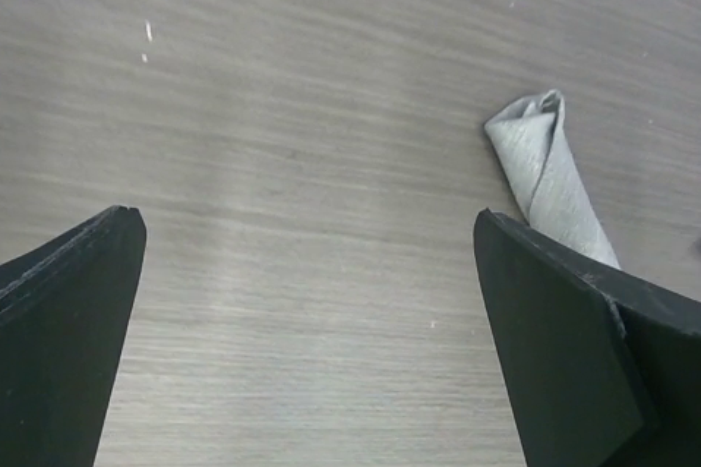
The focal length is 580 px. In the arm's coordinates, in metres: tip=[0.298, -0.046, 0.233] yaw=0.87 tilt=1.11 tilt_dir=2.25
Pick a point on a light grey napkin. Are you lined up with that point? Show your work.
Light grey napkin: at (527, 132)
Going straight down, the gripper lands at: (179, 247)
Gap right in the picture ≈ 0.243 m
Gap up in the picture ≈ 0.084 m
Picture right, in the arm's axes = (cos(yaw), sin(yaw)) = (cos(0.87), sin(0.87)) = (0.645, 0.764)
Picture up, in the arm's axes = (-sin(yaw), cos(yaw)) = (-0.764, 0.645)
Move = gap right · picture right + gap up · picture up = 0.243 · (0.645, 0.764) + 0.084 · (-0.764, 0.645) = (0.093, 0.240) m
Target = tip + move = (0.298, -0.046) + (0.093, 0.240) = (0.391, 0.194) m
Distance to move = √(0.093² + 0.240²) = 0.257 m
Lined up (within 0.02 m)? 0.257 ≥ 0.02, so no
